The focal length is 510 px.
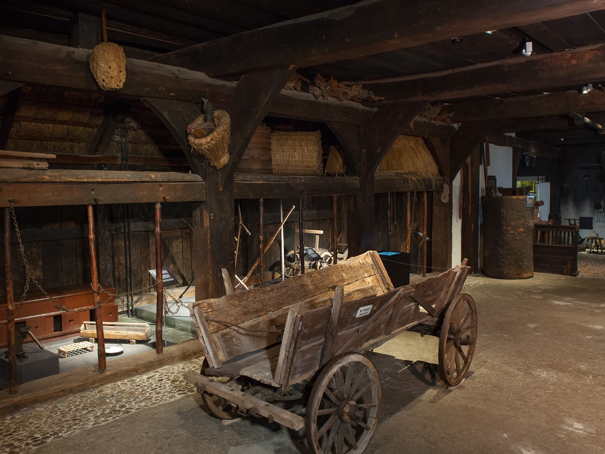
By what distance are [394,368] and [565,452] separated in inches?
63.1

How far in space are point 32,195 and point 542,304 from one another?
6.34 m

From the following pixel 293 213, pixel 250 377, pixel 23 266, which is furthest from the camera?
pixel 293 213

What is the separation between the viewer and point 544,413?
3.69m

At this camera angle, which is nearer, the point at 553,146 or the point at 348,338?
the point at 348,338

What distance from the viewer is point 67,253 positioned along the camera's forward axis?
246 inches

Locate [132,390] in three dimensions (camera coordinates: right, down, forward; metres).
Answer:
(-1.36, 1.31, 3.99)

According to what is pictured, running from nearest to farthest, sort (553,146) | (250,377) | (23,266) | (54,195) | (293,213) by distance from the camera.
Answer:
(250,377) → (54,195) → (23,266) → (293,213) → (553,146)

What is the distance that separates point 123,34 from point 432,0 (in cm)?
239

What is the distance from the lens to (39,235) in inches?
234

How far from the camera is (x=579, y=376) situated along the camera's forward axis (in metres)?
4.40

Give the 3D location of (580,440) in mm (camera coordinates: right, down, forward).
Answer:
(1750, 1346, 3297)

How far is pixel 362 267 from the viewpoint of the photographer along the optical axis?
4.54 meters

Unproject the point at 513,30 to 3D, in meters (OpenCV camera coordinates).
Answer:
(1.77, -1.65, 4.35)

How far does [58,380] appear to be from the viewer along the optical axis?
3941 mm

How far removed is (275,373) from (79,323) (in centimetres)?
368

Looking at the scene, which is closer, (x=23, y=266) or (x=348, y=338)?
(x=348, y=338)

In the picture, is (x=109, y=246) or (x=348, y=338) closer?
(x=348, y=338)

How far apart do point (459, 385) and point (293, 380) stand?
2002 mm

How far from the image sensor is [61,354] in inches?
188

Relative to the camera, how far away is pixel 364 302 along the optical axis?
3019mm

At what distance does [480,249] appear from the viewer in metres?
10.0

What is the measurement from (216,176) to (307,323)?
7.97 feet
